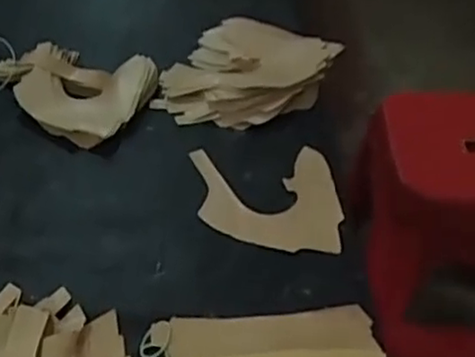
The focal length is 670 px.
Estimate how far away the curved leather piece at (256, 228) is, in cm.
73.1
